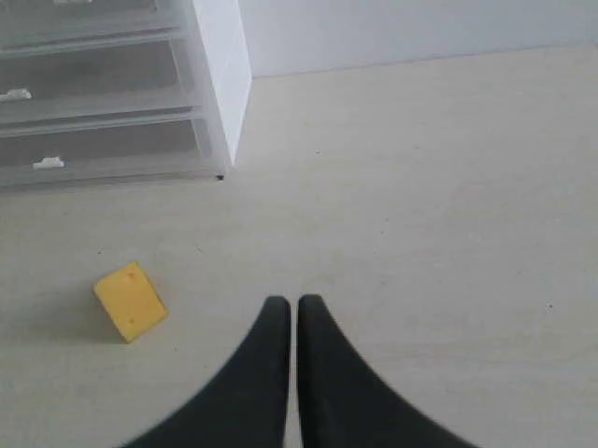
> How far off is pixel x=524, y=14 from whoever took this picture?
62.6cm
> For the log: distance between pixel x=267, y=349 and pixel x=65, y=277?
35.1cm
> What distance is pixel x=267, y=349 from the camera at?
8.8cm
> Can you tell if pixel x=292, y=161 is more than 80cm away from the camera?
nope
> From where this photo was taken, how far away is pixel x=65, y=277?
38.4cm
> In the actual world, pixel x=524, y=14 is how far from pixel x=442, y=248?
43.3cm
